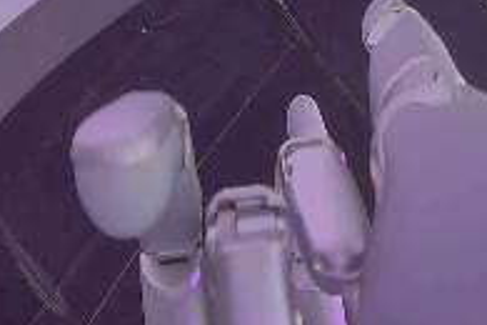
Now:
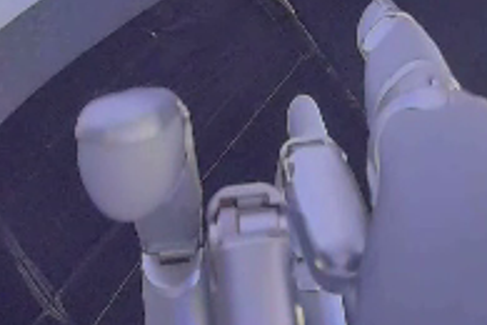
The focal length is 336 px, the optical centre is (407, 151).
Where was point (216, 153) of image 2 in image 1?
[210, 140]
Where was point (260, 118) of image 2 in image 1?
[253, 106]
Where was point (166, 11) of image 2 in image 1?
[155, 6]
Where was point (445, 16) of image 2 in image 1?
out of view
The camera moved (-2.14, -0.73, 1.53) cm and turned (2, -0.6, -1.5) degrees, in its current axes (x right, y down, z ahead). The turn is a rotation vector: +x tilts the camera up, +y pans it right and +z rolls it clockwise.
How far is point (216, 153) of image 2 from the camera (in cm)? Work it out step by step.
Match in image 1: (210, 140)
Lens distortion: too large to triangulate
Estimated depth ≈ 74.4 cm
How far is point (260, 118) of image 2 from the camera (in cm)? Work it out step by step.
Match in image 1: (253, 106)
Lens distortion: too large to triangulate
Estimated depth ≈ 86.9 cm
